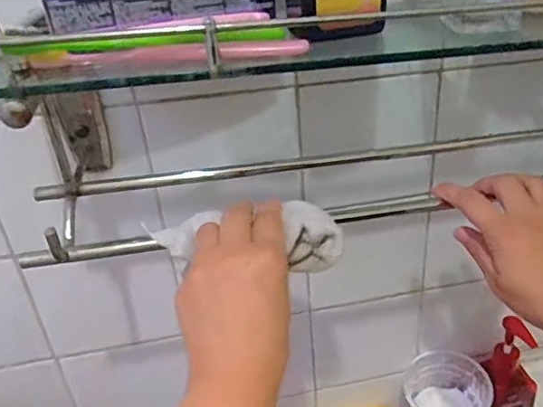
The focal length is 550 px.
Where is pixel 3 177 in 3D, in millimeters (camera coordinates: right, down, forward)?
(-261, -26, 569)

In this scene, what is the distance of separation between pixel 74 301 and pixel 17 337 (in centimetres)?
8.2

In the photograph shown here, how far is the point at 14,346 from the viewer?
0.69 metres

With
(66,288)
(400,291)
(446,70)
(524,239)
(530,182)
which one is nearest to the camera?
(524,239)

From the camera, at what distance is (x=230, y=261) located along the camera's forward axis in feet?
1.22

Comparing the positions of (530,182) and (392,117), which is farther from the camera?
(392,117)

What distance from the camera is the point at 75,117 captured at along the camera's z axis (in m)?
0.53

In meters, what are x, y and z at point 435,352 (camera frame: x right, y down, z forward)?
(0.241, 0.218, 0.792)

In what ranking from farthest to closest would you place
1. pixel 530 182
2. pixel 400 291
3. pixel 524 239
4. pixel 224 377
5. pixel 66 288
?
pixel 400 291 > pixel 66 288 > pixel 530 182 > pixel 524 239 > pixel 224 377

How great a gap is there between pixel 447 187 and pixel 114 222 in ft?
1.14

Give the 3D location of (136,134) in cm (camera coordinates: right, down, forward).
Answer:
(-13.2, -6.9, 55.6)

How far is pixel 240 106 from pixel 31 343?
381mm

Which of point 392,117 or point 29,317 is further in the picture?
point 29,317

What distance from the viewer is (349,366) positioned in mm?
791

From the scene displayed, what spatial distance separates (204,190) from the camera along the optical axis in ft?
1.97

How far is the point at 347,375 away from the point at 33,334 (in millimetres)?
415

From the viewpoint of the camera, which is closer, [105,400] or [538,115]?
[538,115]

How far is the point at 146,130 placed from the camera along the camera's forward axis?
1.825ft

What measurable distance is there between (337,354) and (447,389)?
196 millimetres

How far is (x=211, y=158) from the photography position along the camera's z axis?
584mm

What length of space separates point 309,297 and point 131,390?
0.27m

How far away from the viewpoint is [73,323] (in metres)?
0.68

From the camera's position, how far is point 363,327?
2.520 ft
